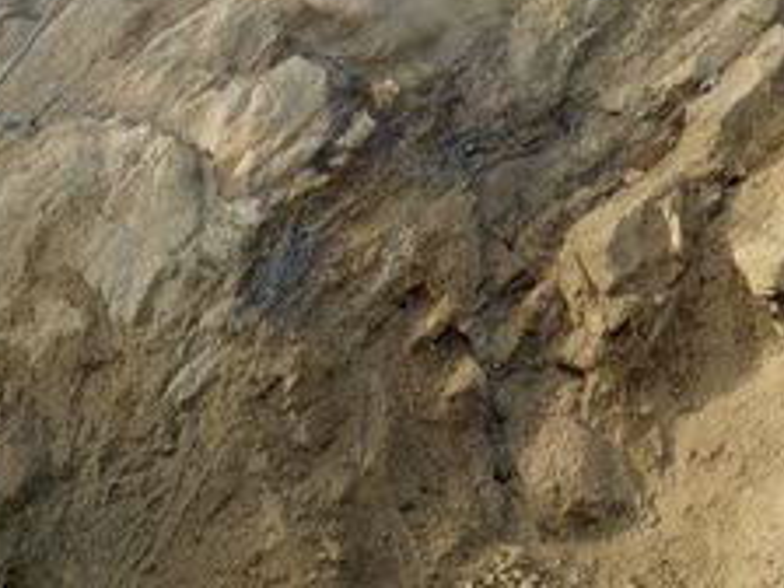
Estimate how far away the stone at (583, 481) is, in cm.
347.3
